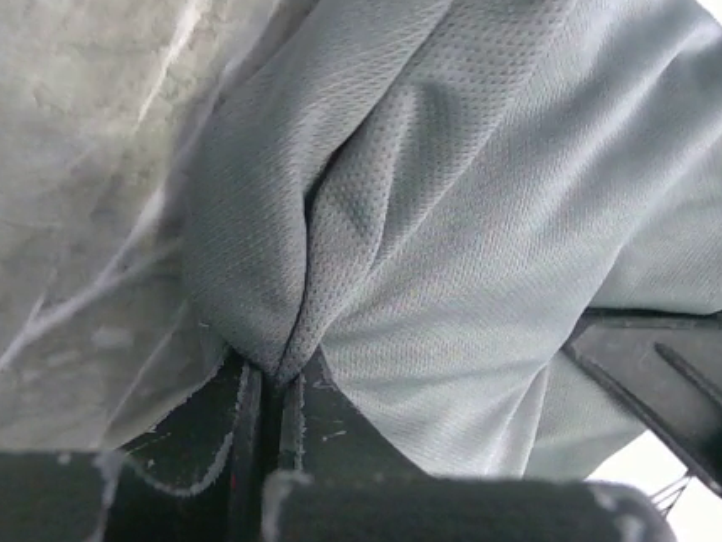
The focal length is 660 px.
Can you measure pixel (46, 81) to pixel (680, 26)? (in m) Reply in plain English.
Measured point to point, pixel (46, 81) and pixel (680, 26) are 0.165 m apart.
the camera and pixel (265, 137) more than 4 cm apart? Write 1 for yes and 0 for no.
1
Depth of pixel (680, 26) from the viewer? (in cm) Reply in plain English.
The estimated depth of pixel (680, 26) from the camera is 18.3 cm.
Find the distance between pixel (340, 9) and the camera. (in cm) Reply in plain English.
Pixel (340, 9) appears at a camera distance of 10.9 cm.
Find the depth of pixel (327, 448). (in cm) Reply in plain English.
Along the camera's viewing axis, pixel (327, 448) is 8.2 cm out.
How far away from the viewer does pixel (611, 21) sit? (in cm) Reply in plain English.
The camera sees pixel (611, 21) at a depth of 16.8 cm.
